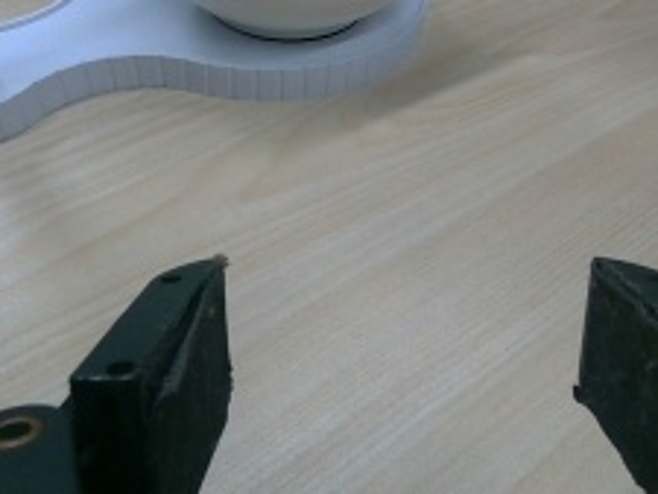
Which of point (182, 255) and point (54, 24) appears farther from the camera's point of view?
point (54, 24)

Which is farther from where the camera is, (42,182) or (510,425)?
(42,182)

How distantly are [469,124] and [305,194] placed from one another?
0.281ft

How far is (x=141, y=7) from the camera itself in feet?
0.95

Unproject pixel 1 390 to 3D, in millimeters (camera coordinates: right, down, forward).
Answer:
(-90, 40, 178)

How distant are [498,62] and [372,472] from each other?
8.55 inches

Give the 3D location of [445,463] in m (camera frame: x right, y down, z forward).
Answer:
(0.032, 0.059, 0.172)

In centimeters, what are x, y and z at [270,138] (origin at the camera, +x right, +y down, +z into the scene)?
(-2.3, -4.3, 25.8)

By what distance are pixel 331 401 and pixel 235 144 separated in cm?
11.7

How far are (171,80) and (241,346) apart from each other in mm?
134

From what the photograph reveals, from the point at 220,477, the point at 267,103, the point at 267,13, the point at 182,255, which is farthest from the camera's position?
the point at 267,103

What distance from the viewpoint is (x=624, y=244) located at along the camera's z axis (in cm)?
23.3

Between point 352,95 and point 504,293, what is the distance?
0.12 metres

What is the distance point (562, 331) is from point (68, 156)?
0.19 meters

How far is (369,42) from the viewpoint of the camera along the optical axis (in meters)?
0.28

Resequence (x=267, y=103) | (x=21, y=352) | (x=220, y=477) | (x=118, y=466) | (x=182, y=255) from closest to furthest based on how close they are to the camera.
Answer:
(x=118, y=466) → (x=220, y=477) → (x=21, y=352) → (x=182, y=255) → (x=267, y=103)

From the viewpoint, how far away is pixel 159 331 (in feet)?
0.26

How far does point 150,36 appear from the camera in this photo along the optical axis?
0.901ft

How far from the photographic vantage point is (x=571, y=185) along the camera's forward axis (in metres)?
0.25

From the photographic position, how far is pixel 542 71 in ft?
1.00

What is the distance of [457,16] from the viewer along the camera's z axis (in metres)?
0.34

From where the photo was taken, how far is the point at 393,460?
171mm
